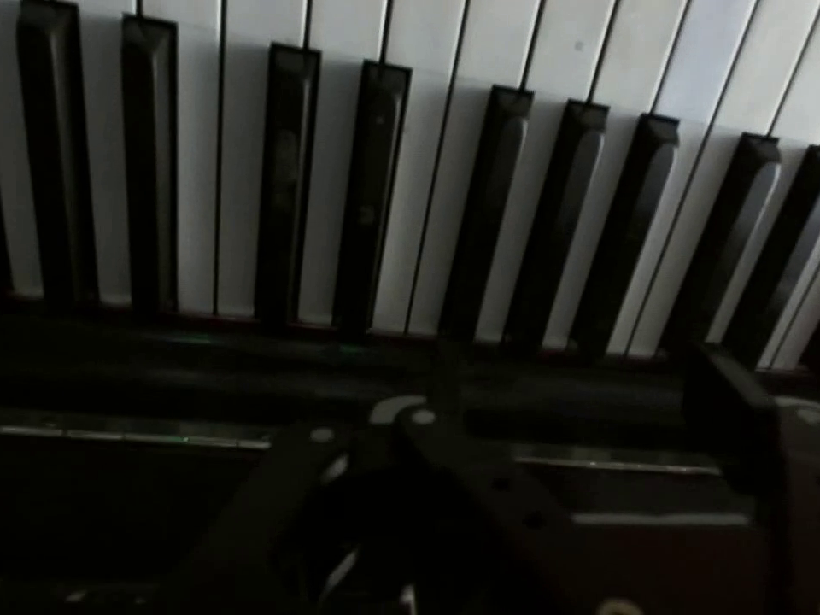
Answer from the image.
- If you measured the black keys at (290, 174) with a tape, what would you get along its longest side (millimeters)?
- approximately 94 millimeters
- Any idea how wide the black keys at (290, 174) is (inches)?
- approximately 0.5 inches
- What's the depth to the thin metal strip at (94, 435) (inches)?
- approximately 7.5 inches
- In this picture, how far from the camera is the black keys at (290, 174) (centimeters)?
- approximately 19.9 centimeters
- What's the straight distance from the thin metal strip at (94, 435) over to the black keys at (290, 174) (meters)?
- approximately 0.100 meters
